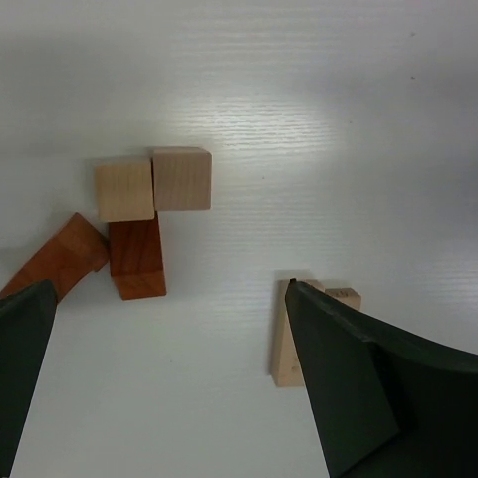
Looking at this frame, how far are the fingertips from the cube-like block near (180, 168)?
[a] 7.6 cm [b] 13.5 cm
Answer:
[a]
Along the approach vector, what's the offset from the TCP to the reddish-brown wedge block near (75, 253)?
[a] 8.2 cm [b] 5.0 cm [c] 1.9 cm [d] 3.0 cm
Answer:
[b]
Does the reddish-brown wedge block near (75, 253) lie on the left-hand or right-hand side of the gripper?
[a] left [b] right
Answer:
[a]
